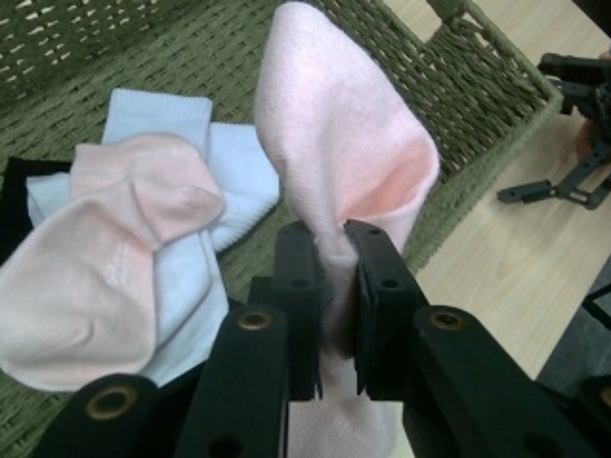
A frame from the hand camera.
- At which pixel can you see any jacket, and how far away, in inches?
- No jacket in view.
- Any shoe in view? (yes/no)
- No.
- What distance is the light blue sock at (159, 113) from the camera at? Roughly is fine.
- 11 inches.
- Estimate the camera's range to the pink sock at (333, 144). Roughly is fine.
- 4 inches.
- Give me the depth of the surface at (184, 241). Roughly is fine.
- 10 inches.
- Could you tell me how far apart the surface at (184, 153) and the surface at (168, 182) really are? Roughly is fine.
- 1 inch.
